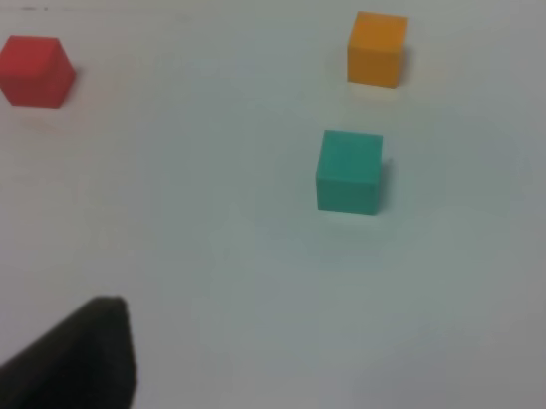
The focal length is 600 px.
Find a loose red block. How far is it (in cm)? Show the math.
Location: (37, 72)
Edge pixels: (35, 108), (39, 36)
Span in pixels = sqrt((39 - 35)^2 + (108 - 36)^2) = 72 px
Physical span ≈ 5.6 cm
Depth = focal length * physical span / span in pixels = 600 * 5.6 / 72 = 46.7 cm
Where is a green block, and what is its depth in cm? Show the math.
Location: (350, 173)
Edge pixels: (345, 212), (353, 132)
Span in pixels = sqrt((353 - 345)^2 + (212 - 132)^2) = 80 px
Physical span ≈ 5.4 cm
Depth = focal length * physical span / span in pixels = 600 * 5.4 / 80 = 40.5 cm
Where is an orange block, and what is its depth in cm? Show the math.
Location: (378, 48)
Edge pixels: (371, 84), (380, 14)
Span in pixels = sqrt((380 - 371)^2 + (84 - 14)^2) = 71 px
Physical span ≈ 5.5 cm
Depth = focal length * physical span / span in pixels = 600 * 5.5 / 71 = 46.5 cm
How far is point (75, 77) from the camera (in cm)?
50.3
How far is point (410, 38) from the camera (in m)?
0.52
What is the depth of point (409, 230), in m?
0.40
